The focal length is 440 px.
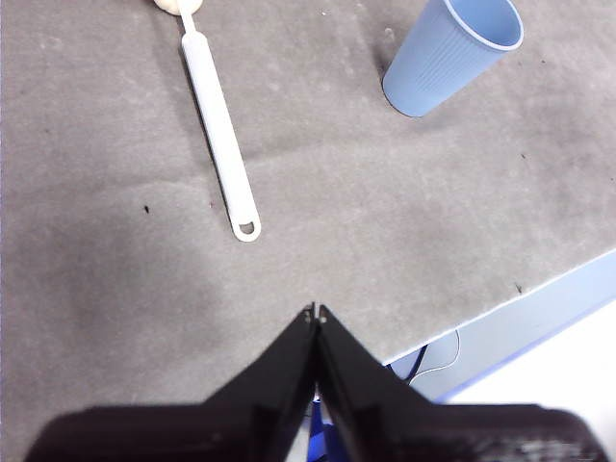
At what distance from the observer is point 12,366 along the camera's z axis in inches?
8.88

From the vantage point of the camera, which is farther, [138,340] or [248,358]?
[248,358]

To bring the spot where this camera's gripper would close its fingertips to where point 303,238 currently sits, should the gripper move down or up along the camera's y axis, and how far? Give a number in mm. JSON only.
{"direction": "up", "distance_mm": 22}

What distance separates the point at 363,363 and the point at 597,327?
42.1 cm

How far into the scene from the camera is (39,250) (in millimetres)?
251

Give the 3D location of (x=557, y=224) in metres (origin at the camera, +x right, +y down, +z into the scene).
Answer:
(0.249, -0.007, 0.451)

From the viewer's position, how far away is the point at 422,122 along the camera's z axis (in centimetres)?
42.7

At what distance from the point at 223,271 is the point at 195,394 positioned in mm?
77

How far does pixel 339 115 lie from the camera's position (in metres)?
0.39

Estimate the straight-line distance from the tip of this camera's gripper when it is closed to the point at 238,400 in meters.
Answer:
0.06

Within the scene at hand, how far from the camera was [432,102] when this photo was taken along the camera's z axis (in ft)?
1.31

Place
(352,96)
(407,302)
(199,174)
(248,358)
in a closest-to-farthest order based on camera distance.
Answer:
1. (248,358)
2. (199,174)
3. (407,302)
4. (352,96)

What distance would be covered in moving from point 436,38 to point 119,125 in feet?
0.80

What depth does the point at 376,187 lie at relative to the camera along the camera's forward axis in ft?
1.22

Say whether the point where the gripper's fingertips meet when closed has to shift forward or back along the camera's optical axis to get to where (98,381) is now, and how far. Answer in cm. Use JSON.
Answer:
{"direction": "forward", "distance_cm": 10.6}

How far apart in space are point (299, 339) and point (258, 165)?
0.796 feet

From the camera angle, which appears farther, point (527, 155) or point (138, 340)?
point (527, 155)

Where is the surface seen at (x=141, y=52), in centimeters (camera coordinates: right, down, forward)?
(-13.1, -13.6, 33.2)

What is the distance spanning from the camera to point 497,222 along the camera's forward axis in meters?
0.41

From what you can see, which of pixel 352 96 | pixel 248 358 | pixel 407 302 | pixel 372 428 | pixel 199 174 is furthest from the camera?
pixel 352 96

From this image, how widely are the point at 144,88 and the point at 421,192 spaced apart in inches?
9.45

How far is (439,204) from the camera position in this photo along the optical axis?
0.39 metres

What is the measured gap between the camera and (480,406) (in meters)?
0.06

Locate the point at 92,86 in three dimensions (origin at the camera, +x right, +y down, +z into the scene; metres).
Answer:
(-0.154, -0.101, 0.305)

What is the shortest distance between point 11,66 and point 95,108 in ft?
0.19

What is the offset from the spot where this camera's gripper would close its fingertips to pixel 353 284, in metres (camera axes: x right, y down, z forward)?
(0.029, 0.013, 0.193)
